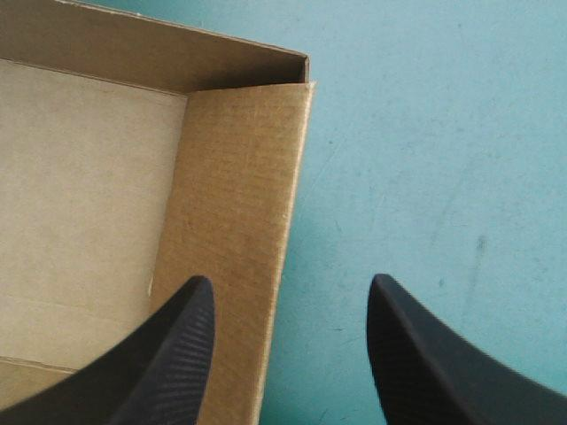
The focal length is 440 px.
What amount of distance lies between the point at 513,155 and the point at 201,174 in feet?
0.672

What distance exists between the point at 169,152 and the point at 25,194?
0.294 feet

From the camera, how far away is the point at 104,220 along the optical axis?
0.271 m

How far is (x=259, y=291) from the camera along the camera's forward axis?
0.165m

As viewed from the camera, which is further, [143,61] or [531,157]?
[531,157]

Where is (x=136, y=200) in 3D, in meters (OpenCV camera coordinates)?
(-0.090, 0.005, 0.273)

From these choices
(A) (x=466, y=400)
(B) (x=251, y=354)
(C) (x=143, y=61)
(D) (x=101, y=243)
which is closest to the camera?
(A) (x=466, y=400)

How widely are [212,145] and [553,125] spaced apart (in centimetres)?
22.8

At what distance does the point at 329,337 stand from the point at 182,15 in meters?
0.225

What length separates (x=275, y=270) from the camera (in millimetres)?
159

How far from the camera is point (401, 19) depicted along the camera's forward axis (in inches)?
11.35

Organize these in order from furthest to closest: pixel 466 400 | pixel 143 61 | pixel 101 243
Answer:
pixel 101 243, pixel 143 61, pixel 466 400

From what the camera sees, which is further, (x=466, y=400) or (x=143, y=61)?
(x=143, y=61)

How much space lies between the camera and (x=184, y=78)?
9.45 inches

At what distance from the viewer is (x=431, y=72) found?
0.949ft

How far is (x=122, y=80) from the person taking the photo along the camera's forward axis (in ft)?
0.882

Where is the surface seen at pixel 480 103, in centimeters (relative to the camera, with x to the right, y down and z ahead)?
(13.1, -5.9, 29.1)

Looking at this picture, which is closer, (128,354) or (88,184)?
(128,354)

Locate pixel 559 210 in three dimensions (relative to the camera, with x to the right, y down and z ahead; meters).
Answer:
(0.183, 0.012, 0.293)

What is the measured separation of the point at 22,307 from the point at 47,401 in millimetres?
240

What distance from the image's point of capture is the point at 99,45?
8.38 inches

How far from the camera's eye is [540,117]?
294mm
